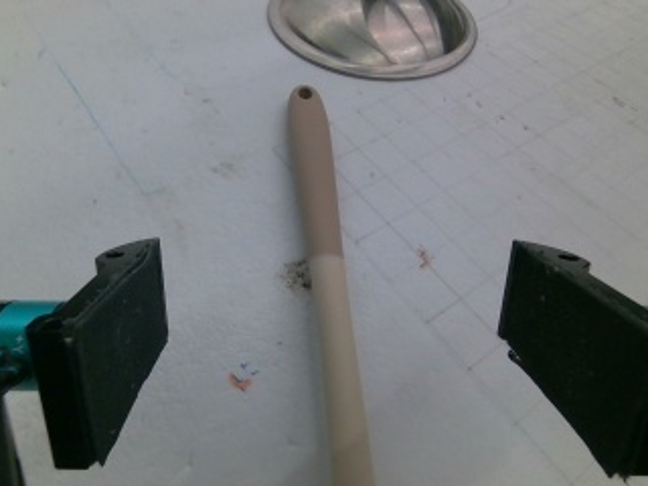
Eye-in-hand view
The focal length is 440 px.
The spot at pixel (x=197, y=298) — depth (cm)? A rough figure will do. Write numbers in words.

eighteen centimetres

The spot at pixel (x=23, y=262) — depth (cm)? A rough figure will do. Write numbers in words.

eighteen centimetres

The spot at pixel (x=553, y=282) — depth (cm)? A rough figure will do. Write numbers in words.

nine centimetres

